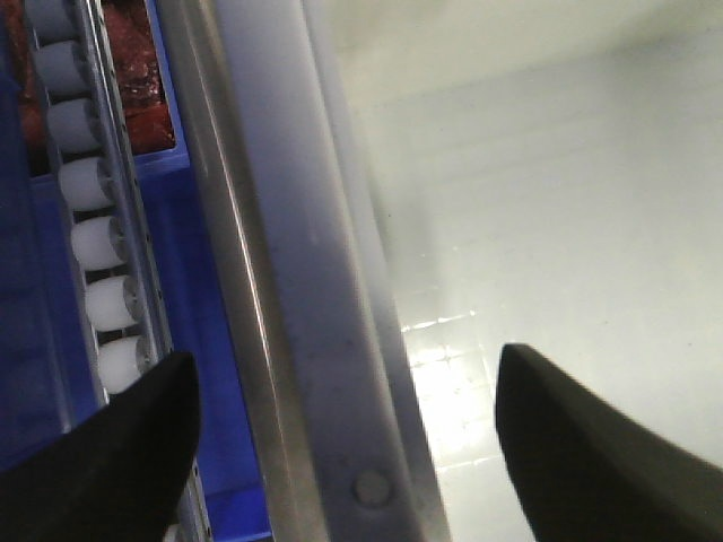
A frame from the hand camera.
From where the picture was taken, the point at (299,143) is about 0.098 metres away.
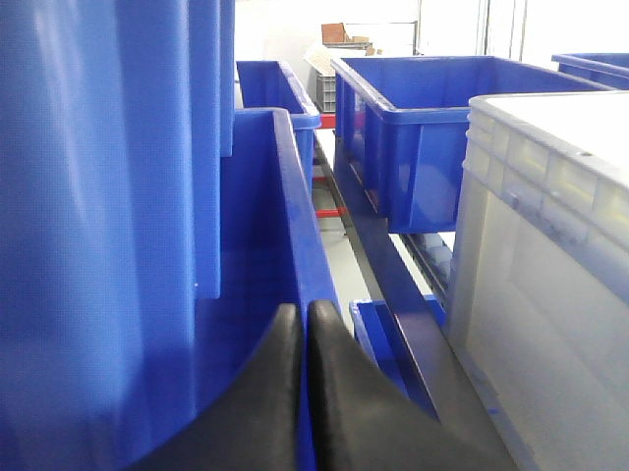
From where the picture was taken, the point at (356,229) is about 0.605 metres away.
